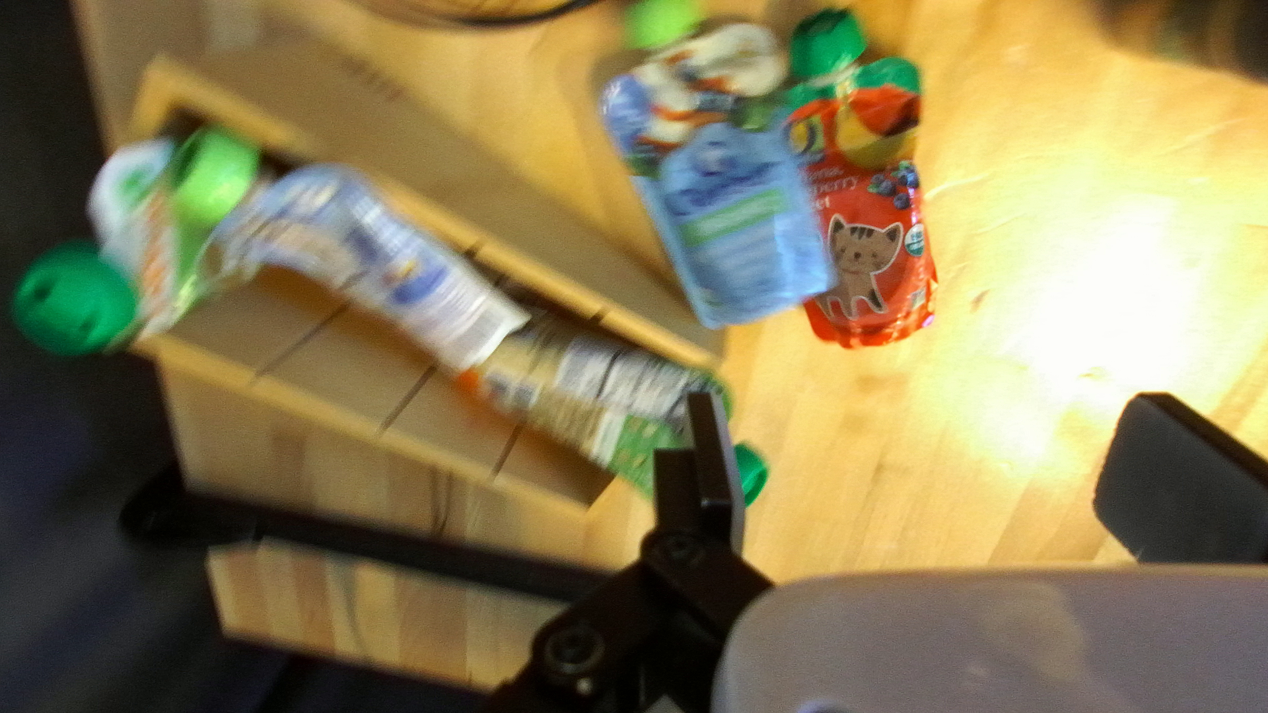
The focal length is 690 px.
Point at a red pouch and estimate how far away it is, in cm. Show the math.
Location: (860, 171)
Edges: (851, 94), (875, 345)
Size in the image = sqrt((875 - 851)**2 + (345 - 94)**2) = 252 px
Actual size ~ 11.3 cm
Depth = focal length * actual size / size in the image = 690 * 11.3 / 252 = 30.9 cm
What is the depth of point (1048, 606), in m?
0.077
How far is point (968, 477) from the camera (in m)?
0.407
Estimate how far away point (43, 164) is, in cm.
51.6
